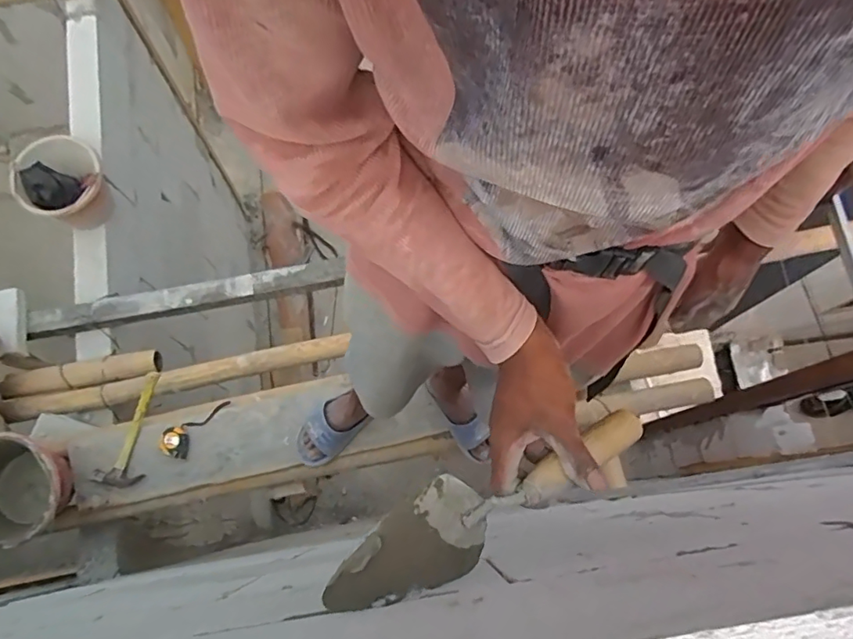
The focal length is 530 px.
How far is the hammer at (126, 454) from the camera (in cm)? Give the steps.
Edge pixels: (159, 373), (98, 483)
True span across the view ≈ 30.9 cm
Apparent span = sqrt((159 - 98)^2 + (483 - 373)^2) = 126 px
Distance = focal length * true span / apparent span = 530 * 30.9 / 126 = 130.0 cm
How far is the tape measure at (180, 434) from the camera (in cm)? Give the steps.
Edge pixels: (224, 400), (175, 459)
True span across the view ≈ 18.6 cm
Apparent span = sqrt((224 - 175)^2 + (459 - 400)^2) = 77 px
Distance = focal length * true span / apparent span = 530 * 18.6 / 77 = 128.0 cm
